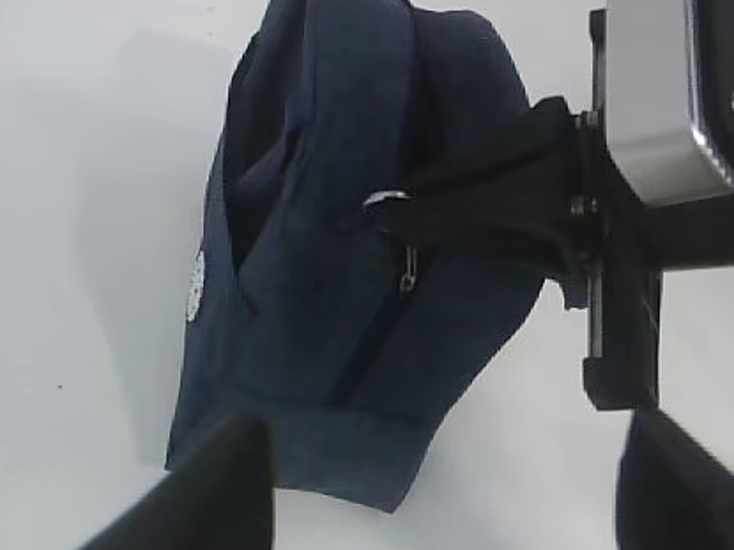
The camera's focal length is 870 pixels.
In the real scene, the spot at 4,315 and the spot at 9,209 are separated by 3.0in, point to point.
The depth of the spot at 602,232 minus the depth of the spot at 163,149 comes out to -13.6in.
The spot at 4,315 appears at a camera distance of 19.4in.
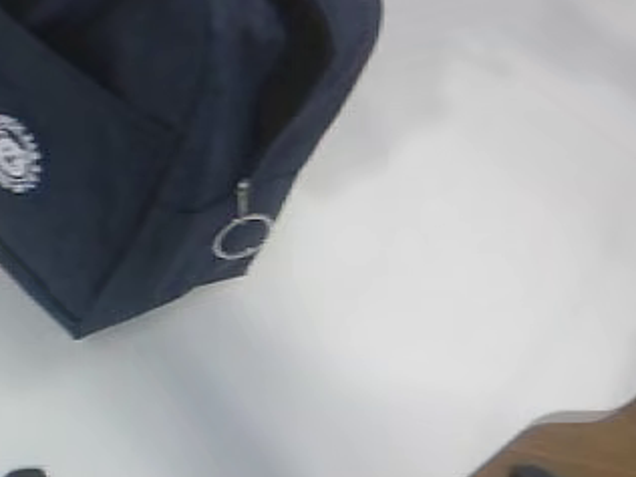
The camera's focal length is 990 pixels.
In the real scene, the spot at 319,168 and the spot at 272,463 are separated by 7.2in, point to point.
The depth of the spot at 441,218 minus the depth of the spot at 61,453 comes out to 5.7in.
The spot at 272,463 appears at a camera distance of 18.3in.
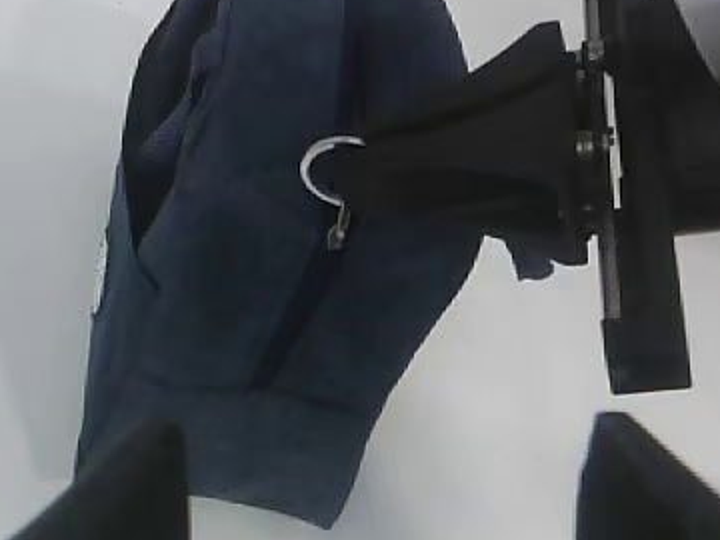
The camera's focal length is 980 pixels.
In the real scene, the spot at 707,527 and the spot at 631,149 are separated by 6.6in, point to point.
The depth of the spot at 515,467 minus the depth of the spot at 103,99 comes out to -3.3in.
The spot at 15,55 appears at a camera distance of 23.9in.
